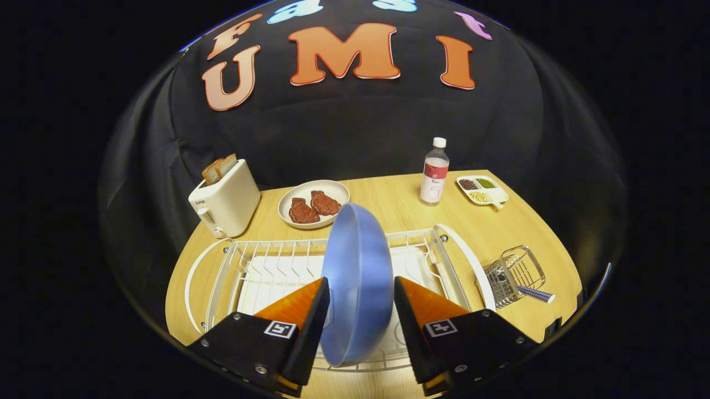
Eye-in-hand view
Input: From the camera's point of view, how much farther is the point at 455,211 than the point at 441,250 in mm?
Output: 166
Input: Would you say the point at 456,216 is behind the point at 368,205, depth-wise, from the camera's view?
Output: no
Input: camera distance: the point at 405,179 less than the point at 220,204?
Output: no
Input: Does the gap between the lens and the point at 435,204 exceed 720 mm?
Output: no
